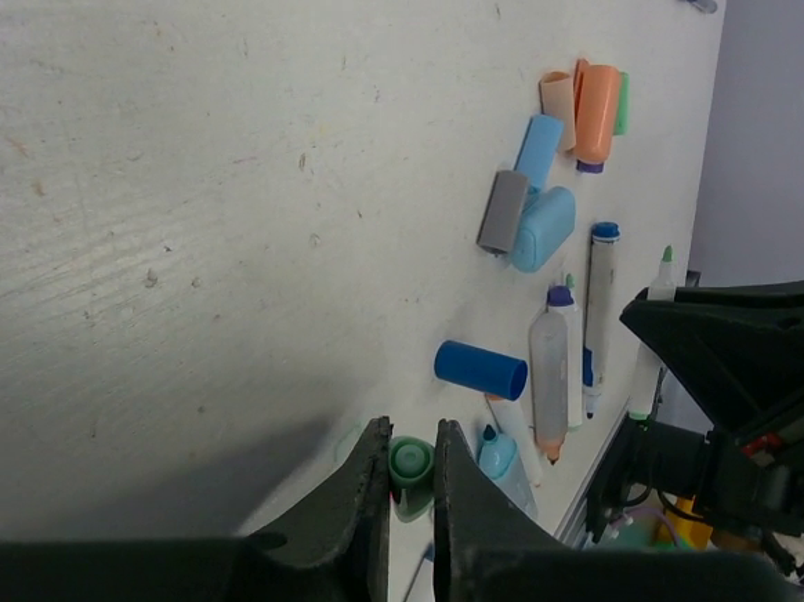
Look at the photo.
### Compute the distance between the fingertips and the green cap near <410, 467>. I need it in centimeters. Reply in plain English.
It's 2.3 centimeters.

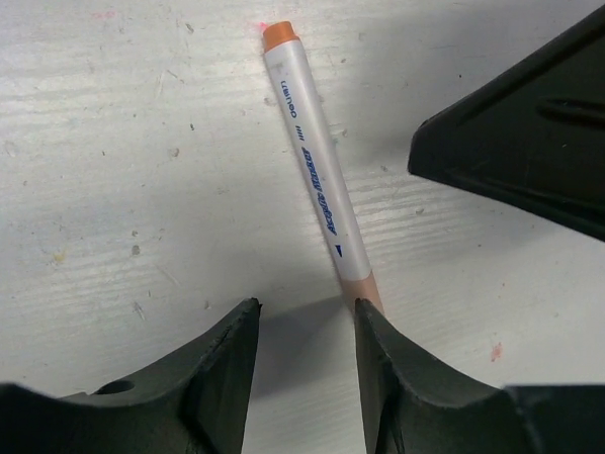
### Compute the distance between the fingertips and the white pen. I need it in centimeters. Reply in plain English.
It's 5.5 centimeters.

